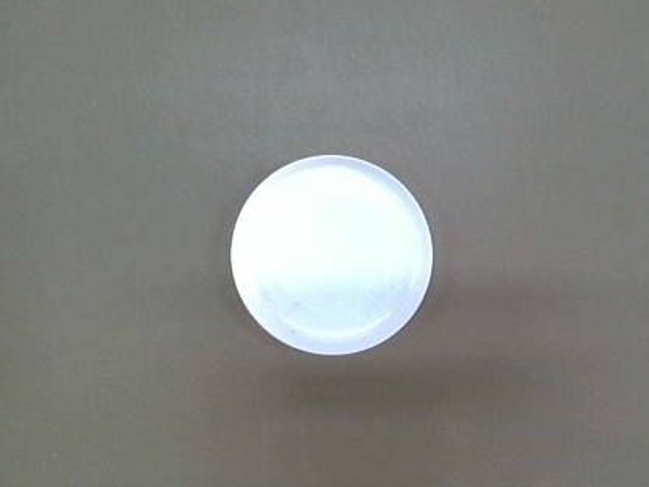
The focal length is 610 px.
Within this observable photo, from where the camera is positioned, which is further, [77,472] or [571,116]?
[77,472]

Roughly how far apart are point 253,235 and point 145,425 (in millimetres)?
222

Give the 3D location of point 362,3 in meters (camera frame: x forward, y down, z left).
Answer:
(0.557, -0.214, -0.035)

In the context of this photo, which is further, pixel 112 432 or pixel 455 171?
pixel 112 432

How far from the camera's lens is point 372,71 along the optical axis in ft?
1.841

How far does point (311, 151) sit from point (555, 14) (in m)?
0.252

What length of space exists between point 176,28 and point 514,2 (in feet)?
1.001

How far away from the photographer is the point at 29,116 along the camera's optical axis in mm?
585

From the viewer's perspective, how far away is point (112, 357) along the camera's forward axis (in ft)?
1.968

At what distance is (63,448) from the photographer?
0.611 m

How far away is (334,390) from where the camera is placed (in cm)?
58.9

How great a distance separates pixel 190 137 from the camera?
0.577 metres

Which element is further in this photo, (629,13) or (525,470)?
(525,470)

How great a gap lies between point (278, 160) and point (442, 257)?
0.179 metres

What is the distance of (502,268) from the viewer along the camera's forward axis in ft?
1.865

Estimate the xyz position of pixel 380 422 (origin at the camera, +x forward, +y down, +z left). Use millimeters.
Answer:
(589, 177, -55)

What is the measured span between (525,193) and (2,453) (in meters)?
0.576

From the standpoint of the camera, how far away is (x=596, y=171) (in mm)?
555

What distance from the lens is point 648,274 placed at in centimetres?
56.0

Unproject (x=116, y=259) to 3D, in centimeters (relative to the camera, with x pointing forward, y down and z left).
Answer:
(59.2, 1.6, 19.7)

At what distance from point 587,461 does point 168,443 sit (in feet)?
1.380
